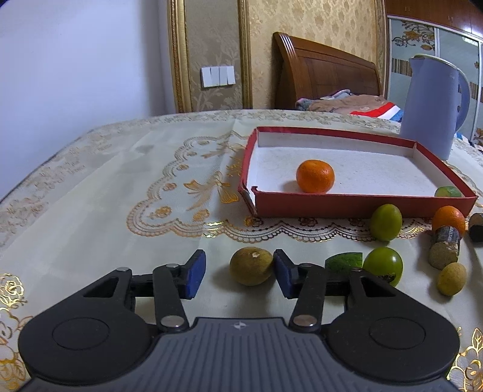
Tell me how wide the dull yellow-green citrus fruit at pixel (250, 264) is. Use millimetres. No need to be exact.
29
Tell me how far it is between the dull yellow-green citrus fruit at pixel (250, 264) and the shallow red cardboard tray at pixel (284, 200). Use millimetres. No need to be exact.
78
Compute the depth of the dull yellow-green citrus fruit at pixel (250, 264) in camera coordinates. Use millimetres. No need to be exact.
137
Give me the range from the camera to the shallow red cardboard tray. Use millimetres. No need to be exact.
196
